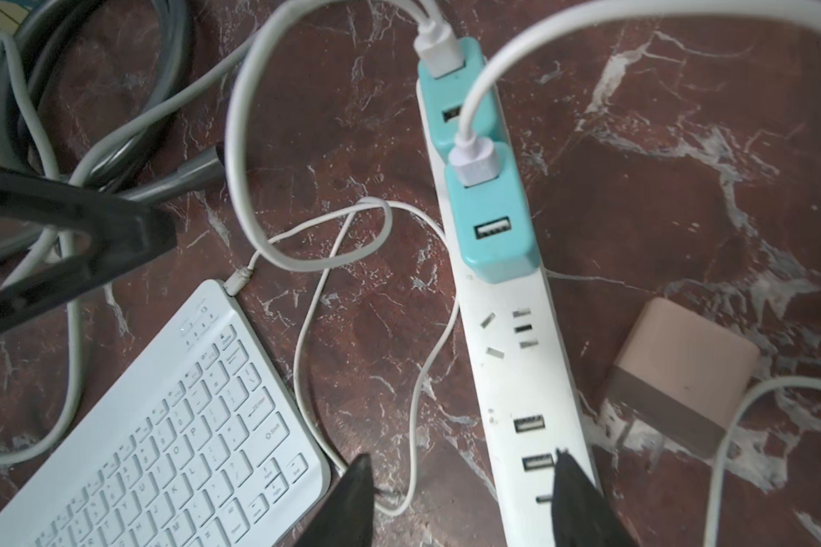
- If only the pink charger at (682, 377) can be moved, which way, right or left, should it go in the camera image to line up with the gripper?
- Left.
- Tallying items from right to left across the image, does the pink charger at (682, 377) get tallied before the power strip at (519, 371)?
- Yes.
